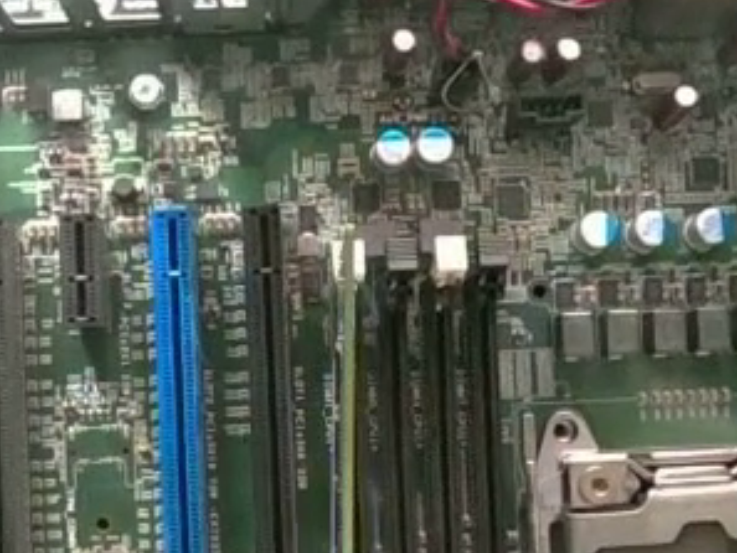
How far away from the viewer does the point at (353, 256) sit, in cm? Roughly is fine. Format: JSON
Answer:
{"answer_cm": 21}
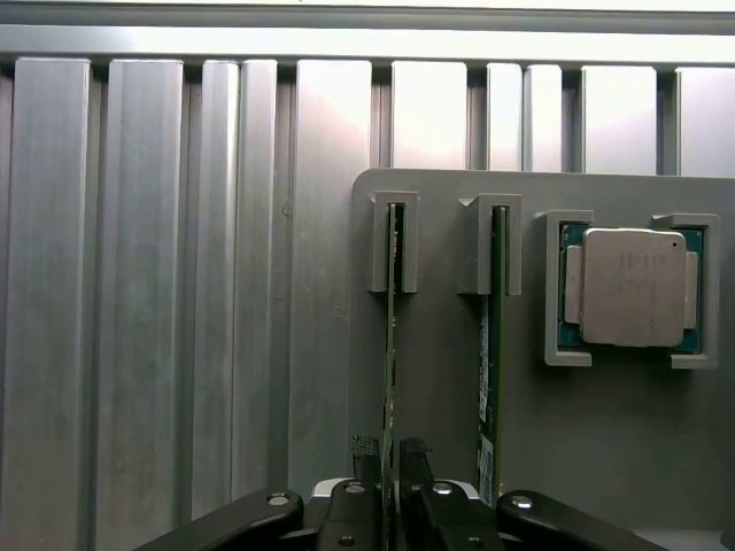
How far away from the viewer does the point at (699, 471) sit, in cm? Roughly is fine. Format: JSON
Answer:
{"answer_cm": 18}
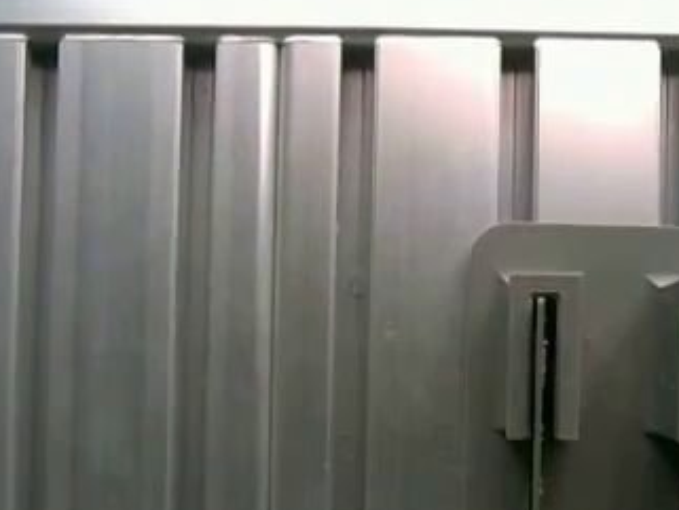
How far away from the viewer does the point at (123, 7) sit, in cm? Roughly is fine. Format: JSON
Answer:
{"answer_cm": 23}
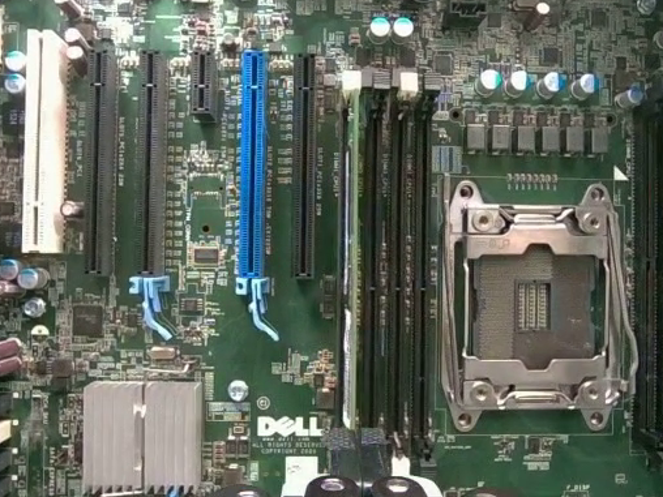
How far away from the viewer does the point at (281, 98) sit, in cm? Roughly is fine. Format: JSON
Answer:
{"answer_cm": 21}
